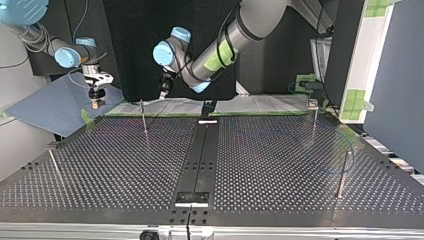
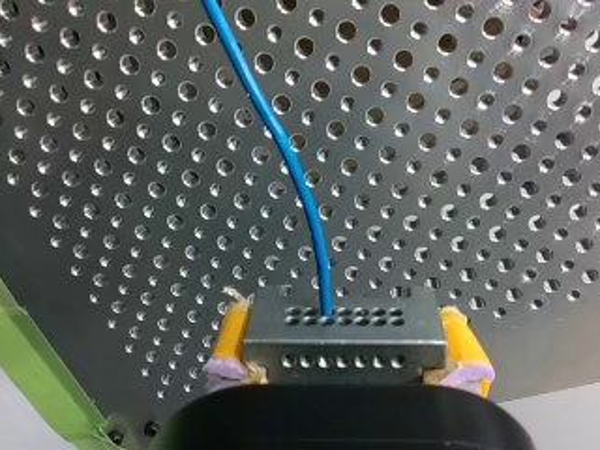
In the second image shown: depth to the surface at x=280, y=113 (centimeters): 27.3
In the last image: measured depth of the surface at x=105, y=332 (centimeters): 35.4
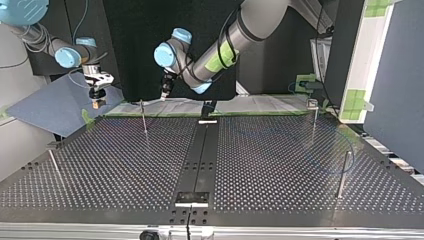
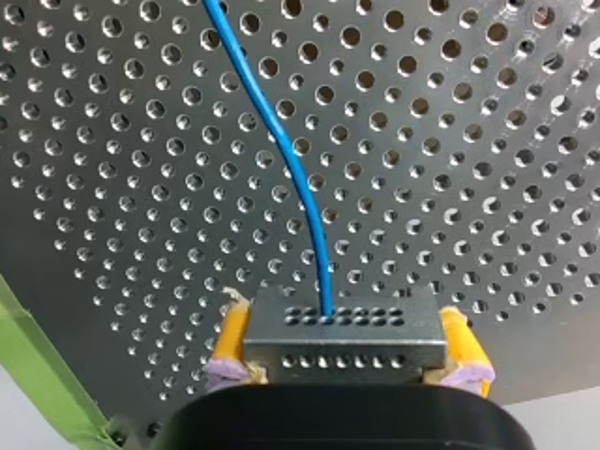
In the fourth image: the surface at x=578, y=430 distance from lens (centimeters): 34.6
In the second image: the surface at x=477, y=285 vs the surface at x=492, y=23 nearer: surface at x=492, y=23
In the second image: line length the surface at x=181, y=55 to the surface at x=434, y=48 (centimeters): 11.5
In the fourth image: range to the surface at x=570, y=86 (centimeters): 24.8
